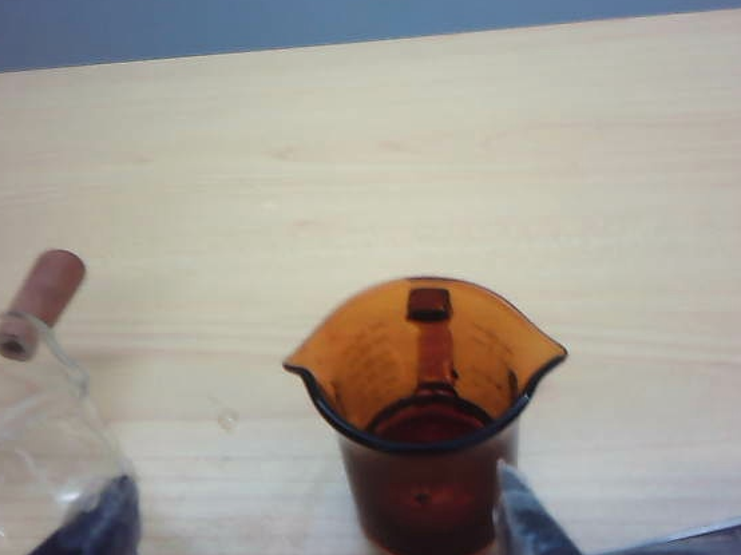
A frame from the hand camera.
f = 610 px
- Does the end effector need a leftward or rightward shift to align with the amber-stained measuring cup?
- right
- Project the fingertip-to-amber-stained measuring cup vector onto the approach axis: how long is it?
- About 8.0 centimetres, forward only.
